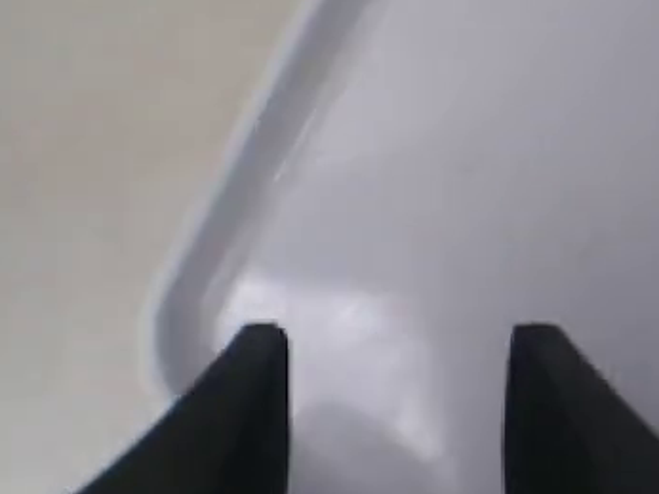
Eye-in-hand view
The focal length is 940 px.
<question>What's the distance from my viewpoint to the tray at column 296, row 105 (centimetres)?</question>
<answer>25.9 cm</answer>
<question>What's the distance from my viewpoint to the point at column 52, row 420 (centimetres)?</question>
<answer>30.3 cm</answer>
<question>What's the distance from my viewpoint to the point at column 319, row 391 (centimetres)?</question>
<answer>24.9 cm</answer>
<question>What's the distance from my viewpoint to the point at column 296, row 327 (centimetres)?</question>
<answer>25.5 cm</answer>
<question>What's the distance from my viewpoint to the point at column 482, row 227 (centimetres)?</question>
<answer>22.7 cm</answer>
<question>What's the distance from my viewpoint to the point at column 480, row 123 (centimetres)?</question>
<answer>23.0 cm</answer>
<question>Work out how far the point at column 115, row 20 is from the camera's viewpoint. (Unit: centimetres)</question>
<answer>31.0 cm</answer>
